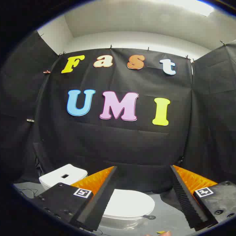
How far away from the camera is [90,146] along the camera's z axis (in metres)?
1.02

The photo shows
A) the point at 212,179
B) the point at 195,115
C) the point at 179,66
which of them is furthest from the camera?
the point at 179,66

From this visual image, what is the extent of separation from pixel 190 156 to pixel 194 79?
100.3 cm

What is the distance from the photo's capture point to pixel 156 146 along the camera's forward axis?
3.132 ft

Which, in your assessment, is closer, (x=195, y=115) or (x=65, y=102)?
(x=195, y=115)

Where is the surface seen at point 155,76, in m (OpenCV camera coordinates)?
(0.385, -0.537, 1.062)

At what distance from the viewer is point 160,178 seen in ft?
2.99

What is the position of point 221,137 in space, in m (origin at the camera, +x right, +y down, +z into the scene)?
(0.789, 0.172, 0.529)

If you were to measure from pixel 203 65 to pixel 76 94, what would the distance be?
1.48 m

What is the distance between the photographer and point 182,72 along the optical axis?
3.324ft

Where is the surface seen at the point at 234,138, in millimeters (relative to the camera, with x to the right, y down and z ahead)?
(801, 165, 401)

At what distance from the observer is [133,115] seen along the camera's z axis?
3.349 ft

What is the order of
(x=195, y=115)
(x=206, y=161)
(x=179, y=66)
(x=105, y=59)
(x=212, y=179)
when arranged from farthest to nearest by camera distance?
(x=105, y=59)
(x=179, y=66)
(x=195, y=115)
(x=206, y=161)
(x=212, y=179)

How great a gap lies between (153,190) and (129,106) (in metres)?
1.12

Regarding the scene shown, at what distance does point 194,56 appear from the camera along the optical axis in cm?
103.4

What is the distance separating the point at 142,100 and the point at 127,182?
993 millimetres

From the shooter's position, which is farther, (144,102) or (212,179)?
(144,102)

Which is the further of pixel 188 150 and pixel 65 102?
pixel 65 102

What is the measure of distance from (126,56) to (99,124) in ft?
3.28

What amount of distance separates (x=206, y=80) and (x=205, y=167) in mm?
998

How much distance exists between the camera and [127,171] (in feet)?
3.10

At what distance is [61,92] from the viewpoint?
113.8 centimetres

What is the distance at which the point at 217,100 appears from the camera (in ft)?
2.02
